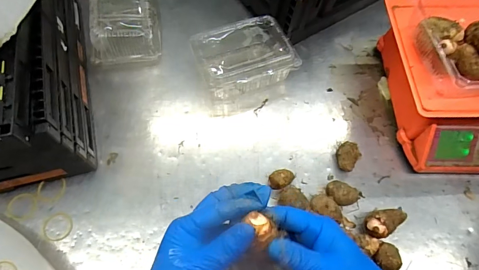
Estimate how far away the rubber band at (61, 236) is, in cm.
51.1
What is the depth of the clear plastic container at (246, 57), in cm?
62.0
